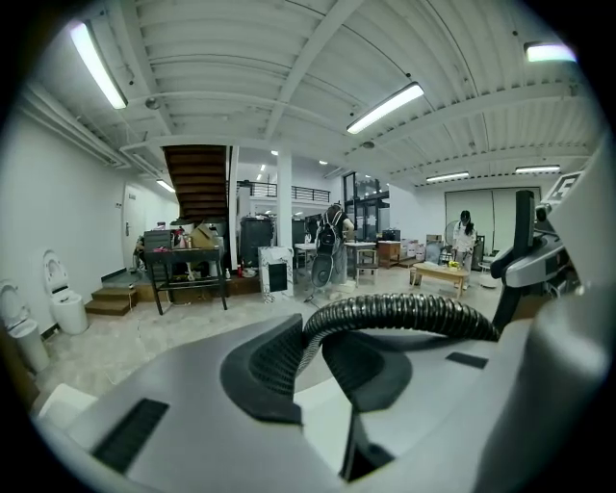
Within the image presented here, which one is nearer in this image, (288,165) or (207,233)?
(207,233)

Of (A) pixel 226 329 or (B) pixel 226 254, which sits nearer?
(A) pixel 226 329

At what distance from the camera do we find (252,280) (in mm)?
2315

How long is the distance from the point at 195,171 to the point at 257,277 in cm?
257.6

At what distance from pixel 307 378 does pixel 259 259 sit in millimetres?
1766

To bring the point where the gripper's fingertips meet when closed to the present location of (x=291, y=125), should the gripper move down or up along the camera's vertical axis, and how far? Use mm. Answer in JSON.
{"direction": "up", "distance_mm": 2119}

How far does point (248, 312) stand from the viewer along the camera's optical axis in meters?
1.75

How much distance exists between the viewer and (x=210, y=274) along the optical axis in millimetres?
2215

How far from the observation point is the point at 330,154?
287.9cm

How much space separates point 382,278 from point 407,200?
4169 mm

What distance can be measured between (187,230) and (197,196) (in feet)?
3.46

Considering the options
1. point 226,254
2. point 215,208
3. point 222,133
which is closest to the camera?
point 222,133

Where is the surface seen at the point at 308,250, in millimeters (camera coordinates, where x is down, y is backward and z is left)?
(71, -2613, -7)

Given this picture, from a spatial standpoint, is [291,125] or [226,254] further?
[226,254]

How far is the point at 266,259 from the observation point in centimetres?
196.8

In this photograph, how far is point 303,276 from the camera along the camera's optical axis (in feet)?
9.52

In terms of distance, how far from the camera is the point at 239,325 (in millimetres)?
1449

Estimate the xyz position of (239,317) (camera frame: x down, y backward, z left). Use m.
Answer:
(0.881, -1.616, 0.860)

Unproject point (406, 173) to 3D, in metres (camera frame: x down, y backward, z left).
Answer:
(-2.232, -3.660, -3.000)

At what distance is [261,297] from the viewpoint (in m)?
2.22

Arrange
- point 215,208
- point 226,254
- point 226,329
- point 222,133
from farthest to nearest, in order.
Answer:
point 215,208 → point 226,254 → point 222,133 → point 226,329

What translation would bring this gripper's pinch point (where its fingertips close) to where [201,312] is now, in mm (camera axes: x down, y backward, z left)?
(832, -1497, 1442)

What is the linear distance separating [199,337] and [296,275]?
6.600 ft

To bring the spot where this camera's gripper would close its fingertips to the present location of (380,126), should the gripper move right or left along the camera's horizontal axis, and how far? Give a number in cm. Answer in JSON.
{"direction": "right", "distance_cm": 123.7}

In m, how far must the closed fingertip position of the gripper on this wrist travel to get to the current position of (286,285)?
2.12

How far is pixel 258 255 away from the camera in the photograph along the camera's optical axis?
231.6 cm

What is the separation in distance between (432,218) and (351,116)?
16.018 feet
